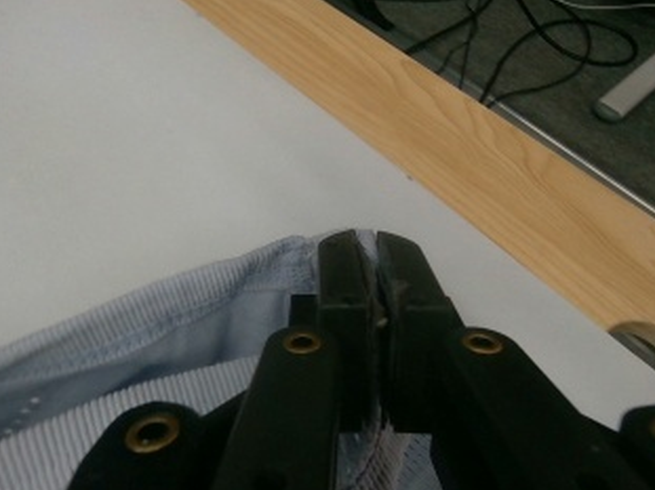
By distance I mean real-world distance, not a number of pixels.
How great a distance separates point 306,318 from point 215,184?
0.598 ft

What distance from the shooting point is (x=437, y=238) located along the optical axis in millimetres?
241

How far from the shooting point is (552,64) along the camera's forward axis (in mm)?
1290

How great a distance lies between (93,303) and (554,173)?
27.6 cm

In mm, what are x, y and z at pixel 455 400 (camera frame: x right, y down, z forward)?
(18, 22, 65)

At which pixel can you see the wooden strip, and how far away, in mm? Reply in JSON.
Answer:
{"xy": [525, 175], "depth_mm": 289}

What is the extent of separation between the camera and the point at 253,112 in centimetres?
28.2

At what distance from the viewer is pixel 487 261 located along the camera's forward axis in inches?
9.29

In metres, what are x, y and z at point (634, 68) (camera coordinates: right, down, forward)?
(0.865, -0.498, 1.296)

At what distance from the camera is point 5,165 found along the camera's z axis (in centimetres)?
25.6

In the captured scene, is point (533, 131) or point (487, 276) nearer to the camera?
point (487, 276)

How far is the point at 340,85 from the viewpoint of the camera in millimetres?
323

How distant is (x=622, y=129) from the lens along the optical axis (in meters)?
1.17

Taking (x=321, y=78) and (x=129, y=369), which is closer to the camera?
(x=129, y=369)

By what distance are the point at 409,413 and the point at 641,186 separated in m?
1.25

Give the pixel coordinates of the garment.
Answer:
(222, 301)

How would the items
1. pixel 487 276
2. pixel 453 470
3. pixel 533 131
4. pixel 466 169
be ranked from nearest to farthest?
1. pixel 453 470
2. pixel 487 276
3. pixel 466 169
4. pixel 533 131

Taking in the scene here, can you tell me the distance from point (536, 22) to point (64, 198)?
1.52m

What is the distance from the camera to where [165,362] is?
181mm
